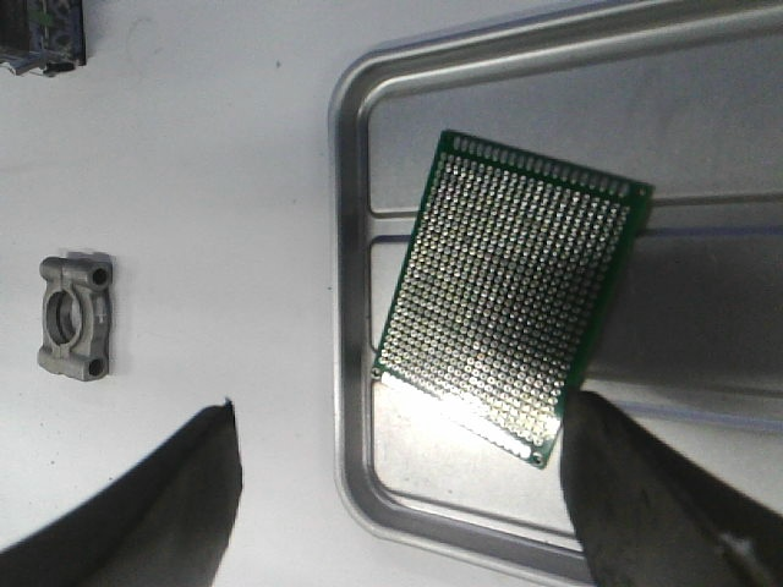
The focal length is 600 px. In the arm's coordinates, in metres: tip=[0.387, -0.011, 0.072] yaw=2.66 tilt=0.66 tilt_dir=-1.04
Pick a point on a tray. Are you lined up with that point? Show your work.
Tray: pixel (656, 92)
Going straight down, the gripper lands at: (518, 383)
Offset right in the picture ≈ 0.037 m
Offset up in the picture ≈ 0.074 m
Picture right, in the arm's axes = (cos(yaw), sin(yaw)) = (cos(2.66), sin(2.66)) = (-0.886, 0.463)
Picture up, in the arm's axes = (-sin(yaw), cos(yaw)) = (-0.463, -0.886)
Move = offset right × picture right + offset up × picture up = 0.037 × (-0.886, 0.463) + 0.074 × (-0.463, -0.886) = (-0.067, -0.048) m
Target = tip + move = (0.387, -0.011) + (-0.067, -0.048) = (0.320, -0.059) m
Length of the move = √((-0.067)² + (-0.048)²) = 0.082 m
Lined up (within 0.02 m)? 0.082 ≥ 0.02, so no
